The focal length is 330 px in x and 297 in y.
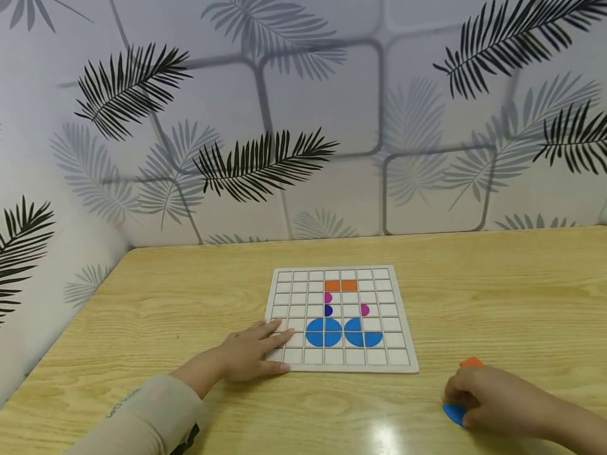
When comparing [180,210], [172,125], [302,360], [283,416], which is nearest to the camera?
[283,416]

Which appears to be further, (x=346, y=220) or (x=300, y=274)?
(x=346, y=220)

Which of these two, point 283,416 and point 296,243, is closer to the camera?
point 283,416

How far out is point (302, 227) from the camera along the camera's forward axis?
689 mm

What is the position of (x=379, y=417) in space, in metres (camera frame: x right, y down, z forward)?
(0.089, 0.249, 0.390)

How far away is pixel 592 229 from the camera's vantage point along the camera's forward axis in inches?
24.83

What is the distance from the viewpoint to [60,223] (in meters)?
0.562

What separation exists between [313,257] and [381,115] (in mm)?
311

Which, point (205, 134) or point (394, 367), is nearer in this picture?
point (394, 367)

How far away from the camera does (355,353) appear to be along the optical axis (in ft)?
1.506

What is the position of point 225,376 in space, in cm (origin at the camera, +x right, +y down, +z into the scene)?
(-9.3, 19.6, 38.5)

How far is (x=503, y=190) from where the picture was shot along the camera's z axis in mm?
618

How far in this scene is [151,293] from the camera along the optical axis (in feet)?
2.010

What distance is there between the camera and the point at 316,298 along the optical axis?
0.557 m

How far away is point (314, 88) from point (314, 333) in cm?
42.6

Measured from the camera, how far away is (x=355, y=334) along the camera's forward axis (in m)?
0.488

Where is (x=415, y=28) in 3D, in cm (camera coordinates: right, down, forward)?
(16.2, -31.9, 48.0)

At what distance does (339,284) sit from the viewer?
576 mm

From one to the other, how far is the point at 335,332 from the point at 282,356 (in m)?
0.088

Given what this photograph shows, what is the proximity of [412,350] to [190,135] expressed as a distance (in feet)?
1.727

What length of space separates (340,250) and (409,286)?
157 mm

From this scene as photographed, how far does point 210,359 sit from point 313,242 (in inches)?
14.58

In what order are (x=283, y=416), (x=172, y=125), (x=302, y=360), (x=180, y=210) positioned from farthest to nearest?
(x=180, y=210), (x=172, y=125), (x=302, y=360), (x=283, y=416)
